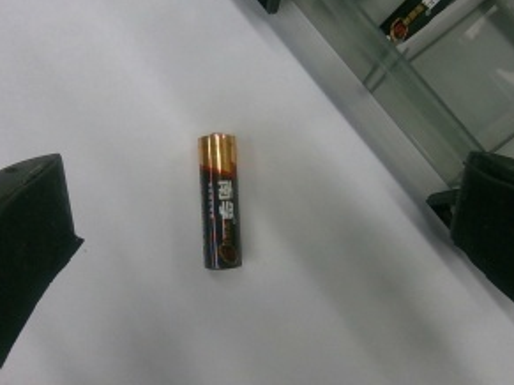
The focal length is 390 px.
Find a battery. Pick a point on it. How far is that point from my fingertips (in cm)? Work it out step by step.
Where the fingertips would meet: at (262, 195), depth ≈ 11.2 cm
Battery: at (219, 200), depth ≈ 13.9 cm
Ahead = object depth - fingertip depth = 13.9 - 11.2 = 2.7 cm
Right of the fingertips ≈ -1.3 cm
Down from the fingertips ≈ 0.3 cm
Total distance = √(ahead² + right² + down²) = √(2.7² + (-1.3)² + 0.3²) = 3.0 cm
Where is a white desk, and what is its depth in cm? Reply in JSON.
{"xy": [36, 66], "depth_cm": 16.4}
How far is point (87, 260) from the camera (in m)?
0.157
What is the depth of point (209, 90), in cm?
15.5
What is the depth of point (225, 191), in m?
0.140
